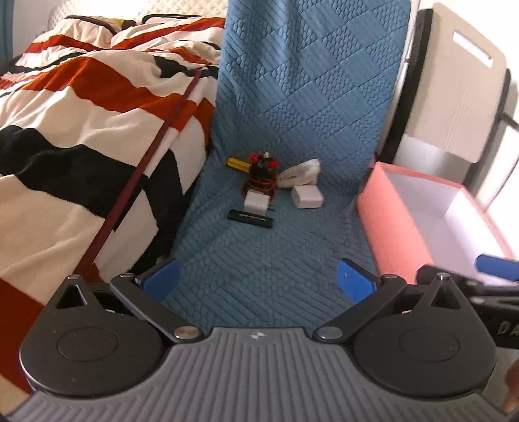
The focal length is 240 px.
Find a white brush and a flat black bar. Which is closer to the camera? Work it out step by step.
White brush: at (299, 171), depth ≈ 47.7 cm
Flat black bar: at (250, 218), depth ≈ 40.9 cm
Depths: 40.9 < 47.7
Answer: flat black bar
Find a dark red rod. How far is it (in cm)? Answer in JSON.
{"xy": [143, 164], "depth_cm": 29.6}
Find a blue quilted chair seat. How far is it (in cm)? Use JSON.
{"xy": [259, 266], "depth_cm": 35.0}
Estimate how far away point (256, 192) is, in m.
0.45
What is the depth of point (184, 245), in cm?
35.7
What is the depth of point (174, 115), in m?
0.38
